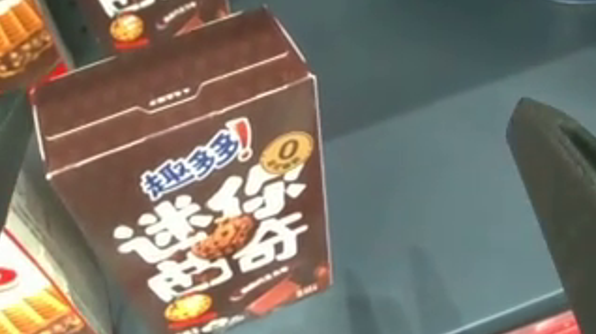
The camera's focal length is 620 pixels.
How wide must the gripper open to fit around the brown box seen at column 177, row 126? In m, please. 0.090 m
